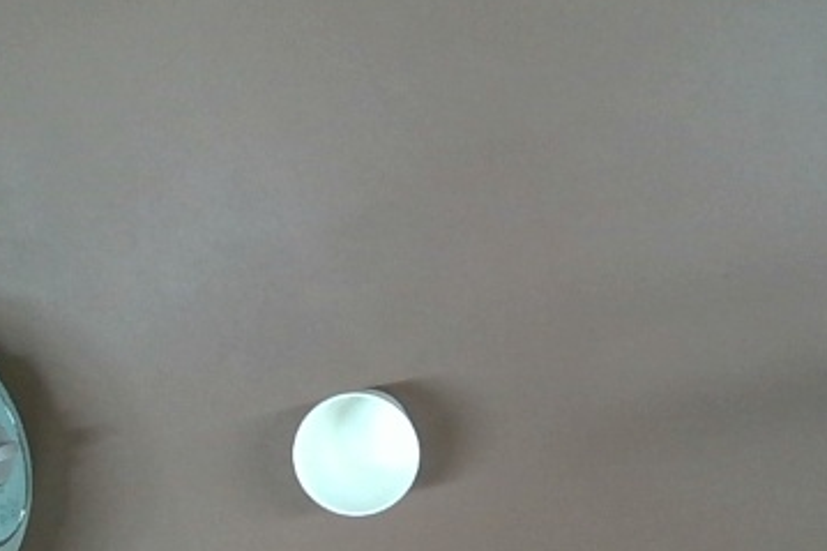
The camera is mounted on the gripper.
Give your best guess for how wide the cup is.
76mm
